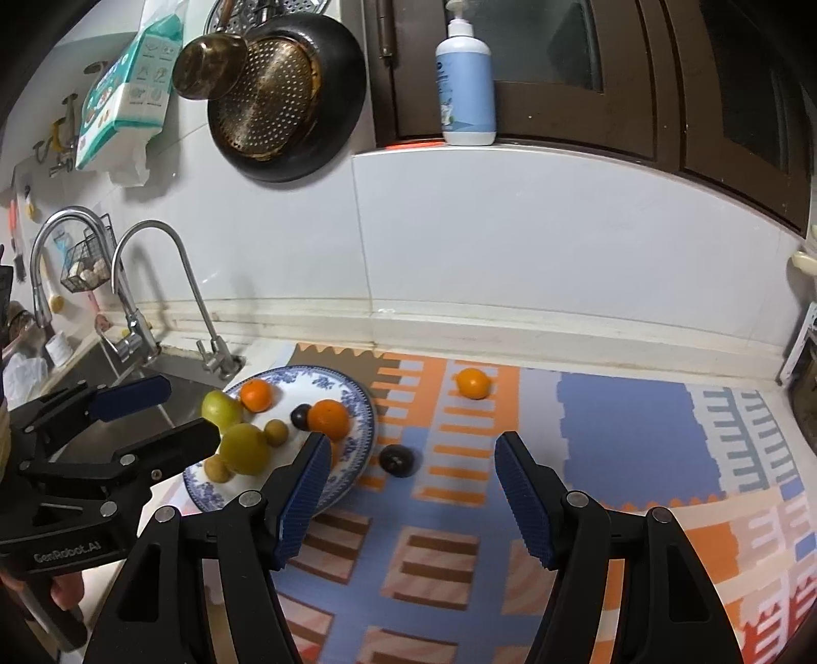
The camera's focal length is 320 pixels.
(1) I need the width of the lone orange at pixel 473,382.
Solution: 3.2 cm.
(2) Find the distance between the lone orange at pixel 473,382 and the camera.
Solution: 31.6 cm.
